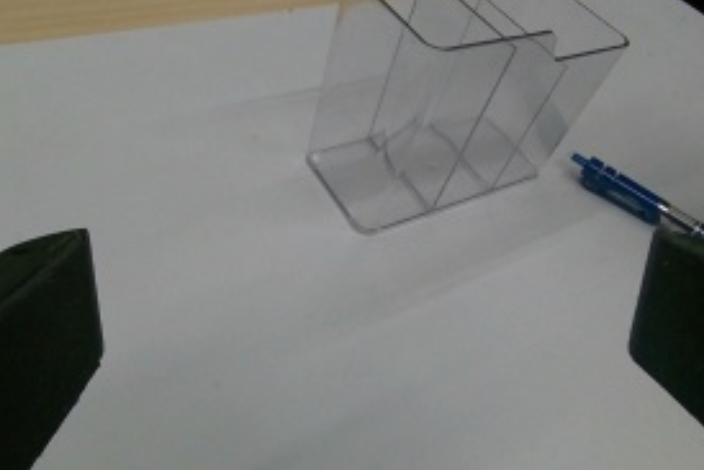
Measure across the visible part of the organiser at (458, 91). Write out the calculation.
Actual size ≈ 13.5 cm
Edge pixels: (321, 99), (603, 80)
Size in pixels = √((603 − 321)² + (99 − 80)²) = 283 px
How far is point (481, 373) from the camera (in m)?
0.23
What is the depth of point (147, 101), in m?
0.30
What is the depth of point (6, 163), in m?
0.25
